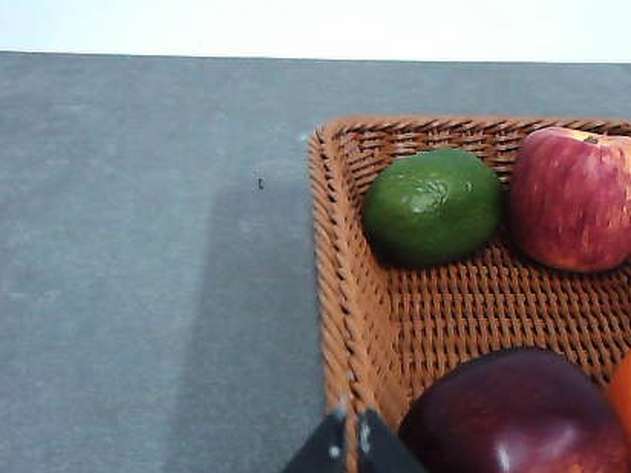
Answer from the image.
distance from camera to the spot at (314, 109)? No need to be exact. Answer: ~24 in.
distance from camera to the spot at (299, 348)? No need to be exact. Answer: ~13 in.
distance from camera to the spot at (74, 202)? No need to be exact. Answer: ~18 in.
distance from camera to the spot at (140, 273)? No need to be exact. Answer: ~15 in.
